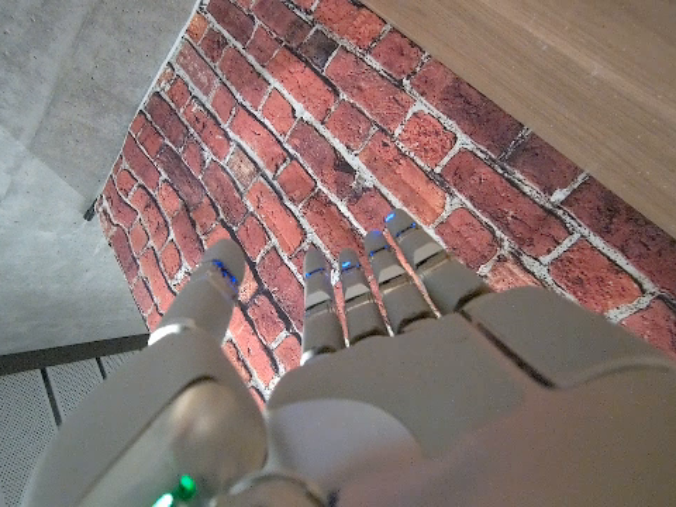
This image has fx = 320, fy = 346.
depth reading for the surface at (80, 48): 767 mm.
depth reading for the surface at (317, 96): 637 mm.
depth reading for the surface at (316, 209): 616 mm.
